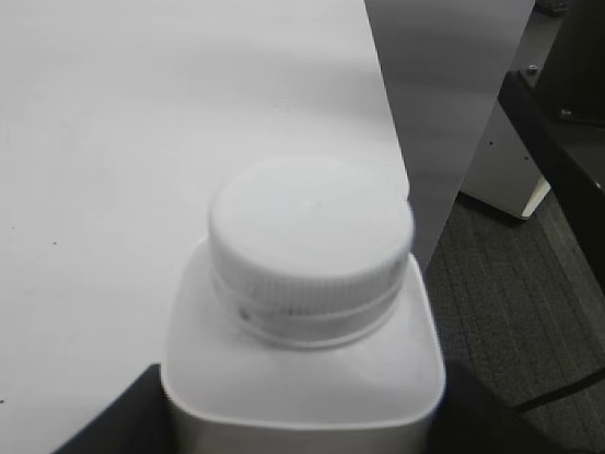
<question>Before I pick it up, is the white cap wider than 2 centimeters?</question>
<answer>yes</answer>
